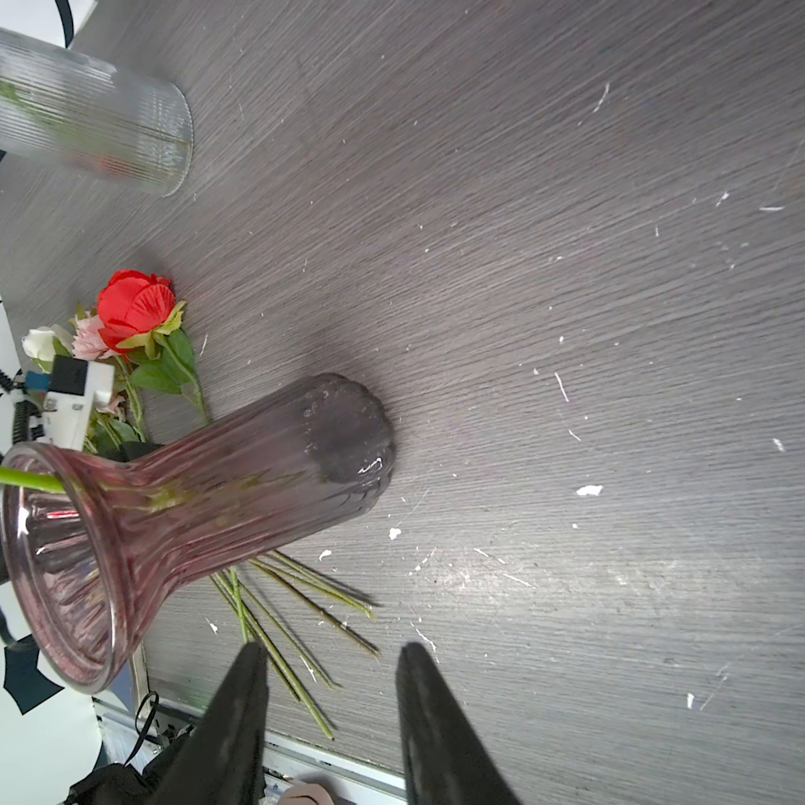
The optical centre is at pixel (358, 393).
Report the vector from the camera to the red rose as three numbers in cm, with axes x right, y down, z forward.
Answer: -18.3, -9.3, 41.8
